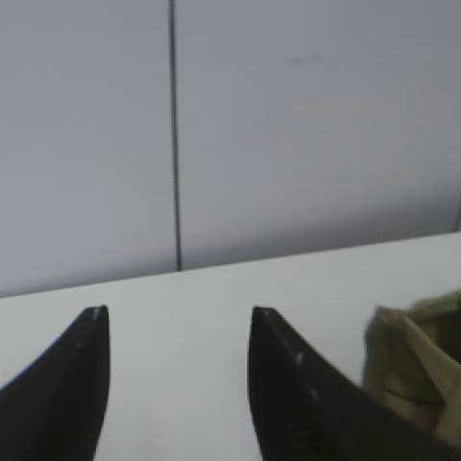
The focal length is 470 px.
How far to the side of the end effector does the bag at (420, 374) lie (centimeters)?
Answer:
right by 9.8 cm
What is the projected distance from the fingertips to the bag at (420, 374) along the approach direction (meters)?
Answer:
0.056 m
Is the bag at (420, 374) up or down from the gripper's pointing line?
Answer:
down
